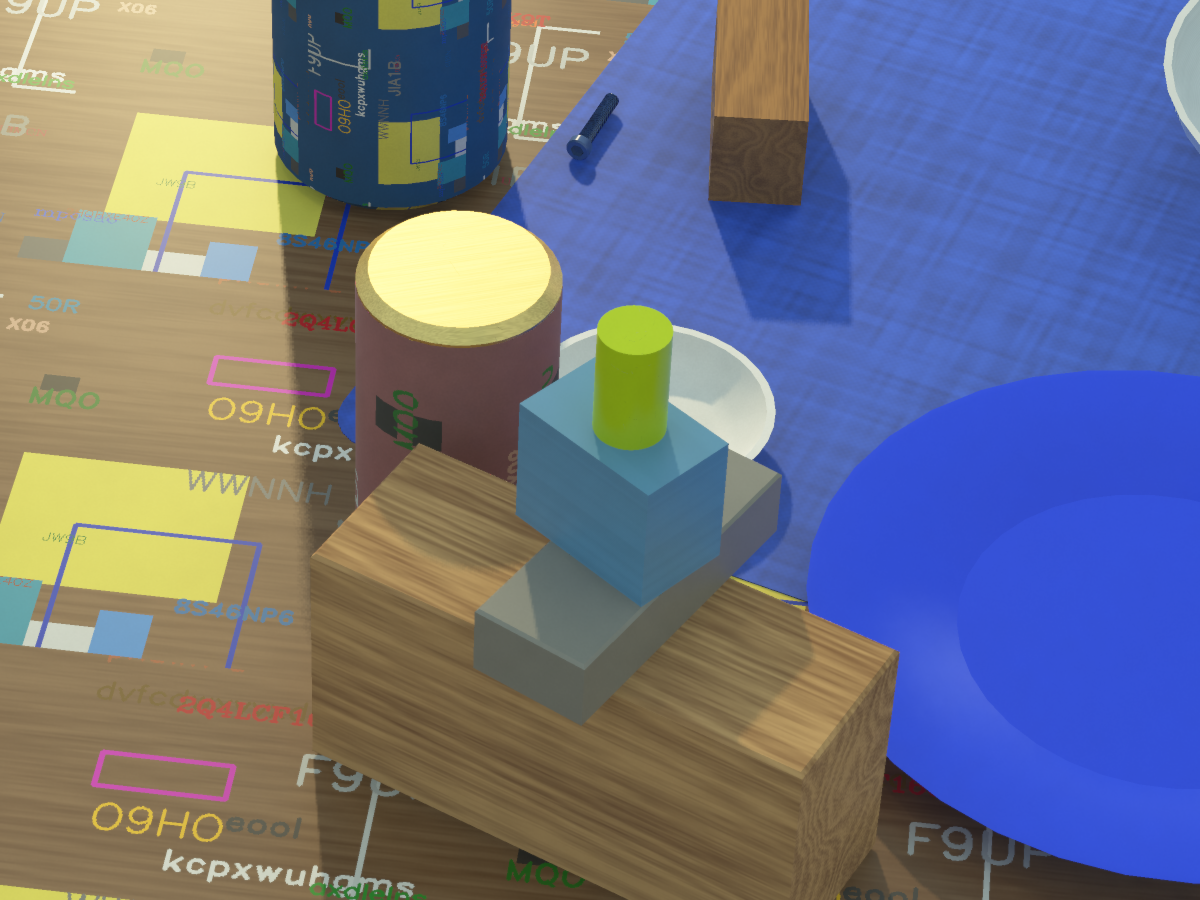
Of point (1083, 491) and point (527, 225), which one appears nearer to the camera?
point (1083, 491)

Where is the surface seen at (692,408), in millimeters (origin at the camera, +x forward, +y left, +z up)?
(1381, -32, 15)

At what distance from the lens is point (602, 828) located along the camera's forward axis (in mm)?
1202

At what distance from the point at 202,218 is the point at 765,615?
359 mm

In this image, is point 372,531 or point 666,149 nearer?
point 372,531

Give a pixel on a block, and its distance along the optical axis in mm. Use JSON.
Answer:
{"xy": [759, 101], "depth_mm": 1455}

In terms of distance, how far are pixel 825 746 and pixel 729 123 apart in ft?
1.198

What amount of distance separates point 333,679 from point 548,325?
0.130 metres

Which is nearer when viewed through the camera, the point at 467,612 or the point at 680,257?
the point at 467,612

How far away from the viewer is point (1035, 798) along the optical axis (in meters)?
1.239

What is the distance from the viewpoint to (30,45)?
152.9 cm

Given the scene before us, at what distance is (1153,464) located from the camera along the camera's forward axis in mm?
1363

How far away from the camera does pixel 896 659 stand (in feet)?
3.869

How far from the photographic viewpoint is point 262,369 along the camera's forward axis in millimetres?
1394

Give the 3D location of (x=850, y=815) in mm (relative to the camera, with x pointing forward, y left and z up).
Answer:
(1199, -76, -111)

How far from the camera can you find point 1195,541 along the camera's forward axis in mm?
1341

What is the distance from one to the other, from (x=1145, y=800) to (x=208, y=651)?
0.308 m

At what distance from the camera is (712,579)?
1186 millimetres
